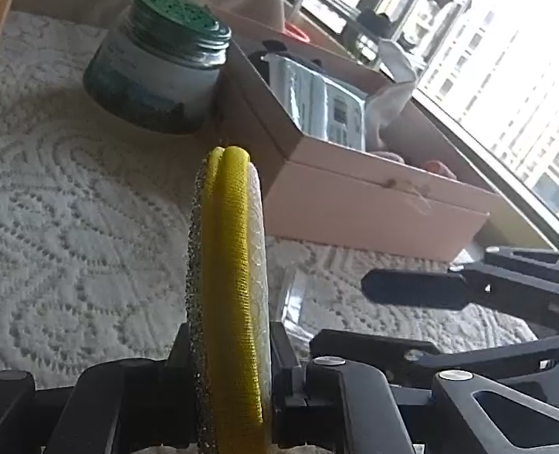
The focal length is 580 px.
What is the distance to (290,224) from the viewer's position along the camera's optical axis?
1.128 feet

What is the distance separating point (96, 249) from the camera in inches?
10.19

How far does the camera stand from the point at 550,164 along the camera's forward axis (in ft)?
7.481

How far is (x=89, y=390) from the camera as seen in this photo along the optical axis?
0.286ft

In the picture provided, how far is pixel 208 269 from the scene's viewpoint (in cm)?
9.0

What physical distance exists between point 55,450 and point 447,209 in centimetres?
36.3

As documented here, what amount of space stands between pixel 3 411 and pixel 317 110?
0.337m

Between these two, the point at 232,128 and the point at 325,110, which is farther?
the point at 325,110

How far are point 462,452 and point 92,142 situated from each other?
294 mm

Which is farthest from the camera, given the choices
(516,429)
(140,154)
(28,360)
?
(140,154)

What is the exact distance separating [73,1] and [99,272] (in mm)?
289

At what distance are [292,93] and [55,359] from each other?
244 millimetres

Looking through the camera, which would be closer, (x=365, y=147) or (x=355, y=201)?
(x=355, y=201)

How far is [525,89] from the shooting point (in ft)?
7.598

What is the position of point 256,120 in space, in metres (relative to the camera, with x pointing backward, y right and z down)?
(-0.338, -0.013, -0.063)

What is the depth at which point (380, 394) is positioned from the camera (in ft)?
0.298

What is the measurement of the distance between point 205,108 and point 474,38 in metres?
2.395

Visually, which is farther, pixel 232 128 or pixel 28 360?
pixel 232 128

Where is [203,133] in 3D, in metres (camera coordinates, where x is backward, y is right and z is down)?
(-0.380, -0.050, -0.063)

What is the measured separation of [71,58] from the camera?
39.7 cm

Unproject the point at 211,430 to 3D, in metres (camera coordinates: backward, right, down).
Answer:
(-0.090, -0.011, 0.033)

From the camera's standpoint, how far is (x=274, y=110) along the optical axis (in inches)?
12.82

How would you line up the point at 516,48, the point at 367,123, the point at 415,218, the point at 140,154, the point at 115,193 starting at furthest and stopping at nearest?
the point at 516,48 > the point at 367,123 > the point at 415,218 > the point at 140,154 > the point at 115,193
